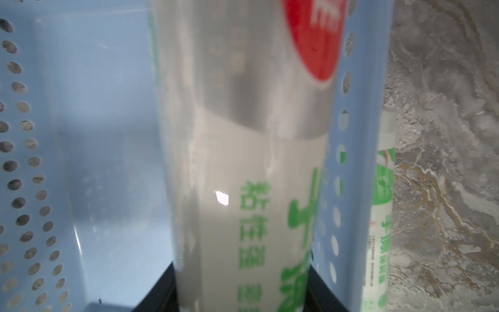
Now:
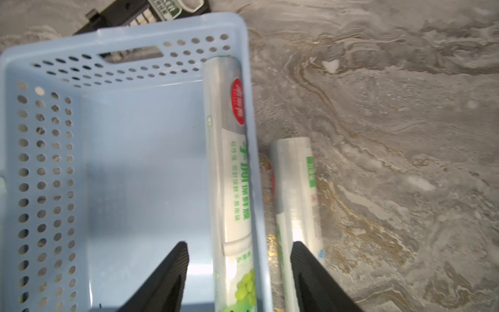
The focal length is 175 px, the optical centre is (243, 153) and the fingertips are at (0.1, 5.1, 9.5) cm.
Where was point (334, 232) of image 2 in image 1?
[430, 246]
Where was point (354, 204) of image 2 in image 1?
[473, 211]
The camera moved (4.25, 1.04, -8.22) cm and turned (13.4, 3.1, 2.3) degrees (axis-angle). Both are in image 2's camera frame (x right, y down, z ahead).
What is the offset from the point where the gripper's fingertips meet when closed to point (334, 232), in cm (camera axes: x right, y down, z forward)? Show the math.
In image 1: (430, 246)
Lens distortion: small
With the camera's turn undone = (430, 246) rotated by (-13.4, -3.1, -2.3) degrees = (443, 290)
Shift in x = 443 - 334 = 109 px
Pixels from centre = 443 - 243 = 200 px
Depth = (focal length * move right - pixels from centre * move ahead) / shift = (175 * 4.25 - 200 * (-8.22)) / 109 = (743.75 - (-1644)) / 109 = 2387.75 / 109 = 21.9 cm
Right of the camera ≈ 11.5 cm
Down from the camera ≈ 9.1 cm
From the fingertips = (right, down, depth) - fingertips = (11.5, 9.1, 21.9) - (0.1, 5.1, 9.5) = (11.4, 4.0, 12.4) cm
If I closed now, would that point be between the fingertips? no
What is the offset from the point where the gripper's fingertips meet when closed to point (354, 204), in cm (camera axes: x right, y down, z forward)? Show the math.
In image 1: (473, 211)
Lens distortion: small
With the camera's turn undone = (473, 211) rotated by (-13.4, -3.1, -2.3) degrees = (473, 245)
Shift in x = 473 - 354 = 119 px
Pixels from centre = 473 - 243 = 230 px
Depth = (focal length * move right - pixels from centre * move ahead) / shift = (175 * 4.25 - 230 * (-8.22)) / 119 = (743.75 - (-1890.6)) / 119 = 2634.35 / 119 = 22.1 cm
Right of the camera ≈ 14.1 cm
Down from the camera ≈ 6.0 cm
From the fingertips = (right, down, depth) - fingertips = (14.1, 6.0, 22.1) - (0.1, 5.1, 9.5) = (14.0, 0.9, 12.6) cm
If I closed now, would that point be between the fingertips? no
